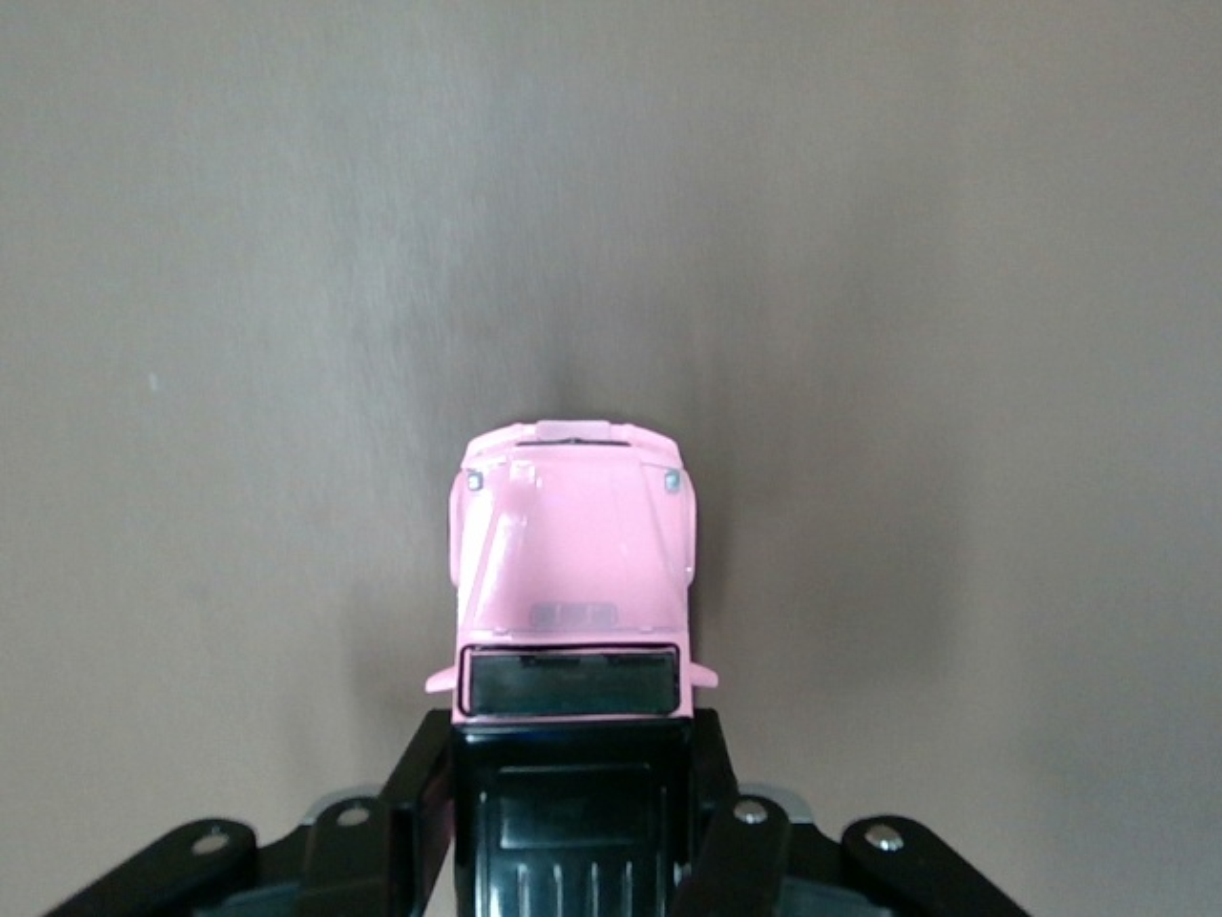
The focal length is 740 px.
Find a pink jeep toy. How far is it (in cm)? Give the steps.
Position in the image: (569, 511)
Edge pixels: (565, 422), (572, 716)
Span in the image = √((572 - 565)² + (716 - 422)²) = 294 px
True span ≈ 5.8 cm
Distance = focal length × true span / span in the image = 740 × 5.8 / 294 = 14.6 cm
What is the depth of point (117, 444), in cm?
16.4
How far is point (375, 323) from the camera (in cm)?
16.6
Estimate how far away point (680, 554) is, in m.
0.148
